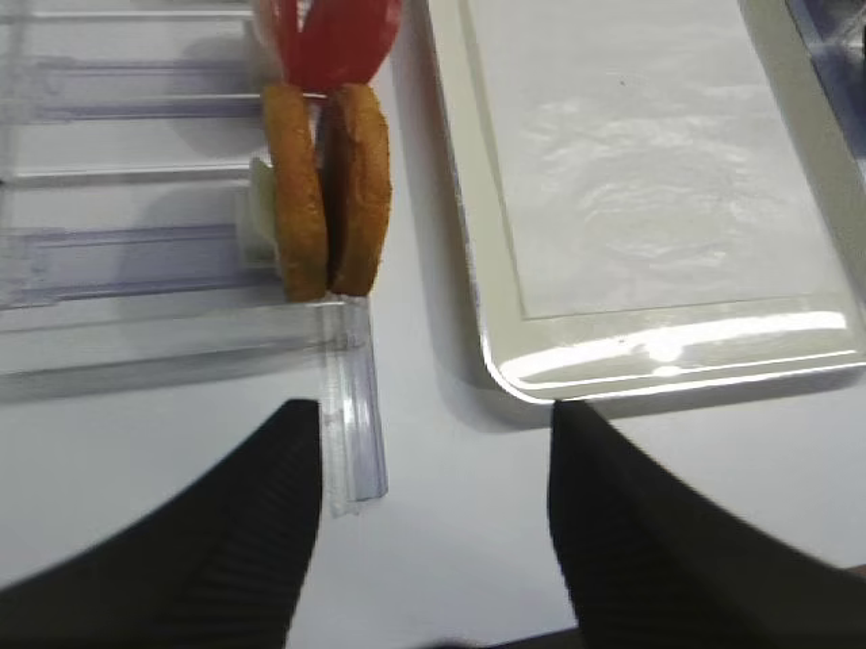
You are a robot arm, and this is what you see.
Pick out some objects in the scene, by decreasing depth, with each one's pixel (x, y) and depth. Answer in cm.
beige plastic tray: [548, 333], 35.9 cm
red plastic object: [340, 42], 35.3 cm

